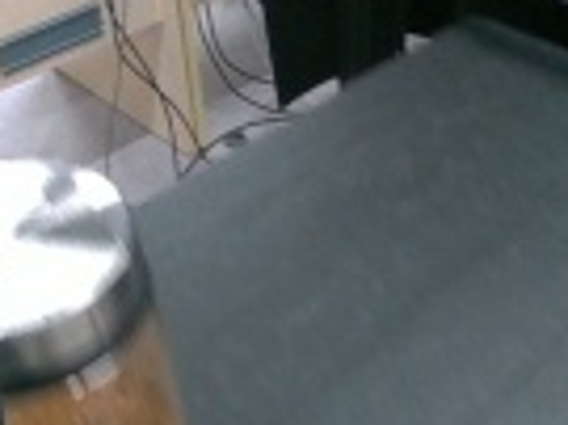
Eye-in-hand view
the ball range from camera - Not in the image
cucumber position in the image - Not in frame
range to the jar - 8.4 inches
